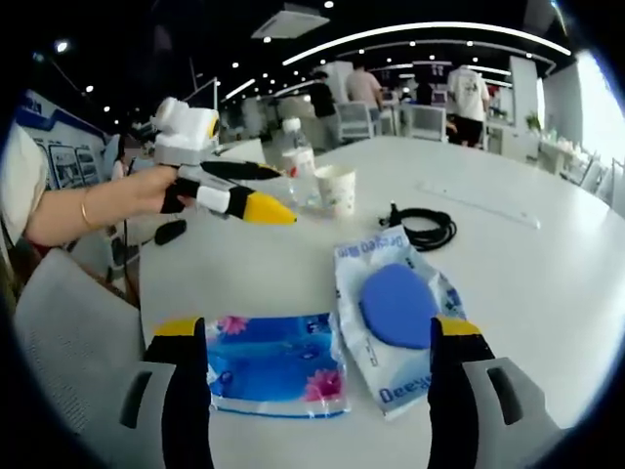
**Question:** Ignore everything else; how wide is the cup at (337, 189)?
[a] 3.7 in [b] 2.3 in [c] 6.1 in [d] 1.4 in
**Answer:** [b] 2.3 in

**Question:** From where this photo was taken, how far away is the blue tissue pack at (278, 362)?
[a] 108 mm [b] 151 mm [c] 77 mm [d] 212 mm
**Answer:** [b] 151 mm

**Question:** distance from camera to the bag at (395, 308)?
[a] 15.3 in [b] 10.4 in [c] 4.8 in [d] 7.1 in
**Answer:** [d] 7.1 in

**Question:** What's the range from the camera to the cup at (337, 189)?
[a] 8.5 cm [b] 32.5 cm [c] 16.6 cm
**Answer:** [b] 32.5 cm

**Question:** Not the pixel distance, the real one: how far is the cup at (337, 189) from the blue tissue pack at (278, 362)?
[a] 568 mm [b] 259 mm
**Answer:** [b] 259 mm

